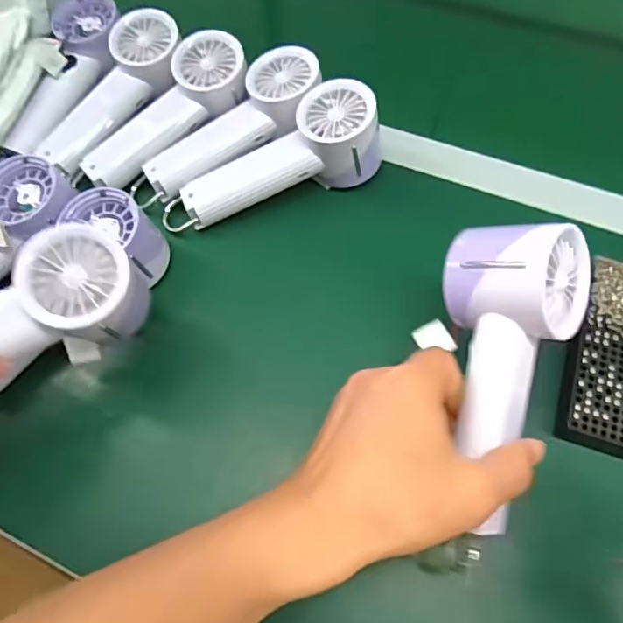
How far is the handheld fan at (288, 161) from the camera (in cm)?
44.2
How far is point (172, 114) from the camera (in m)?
0.434
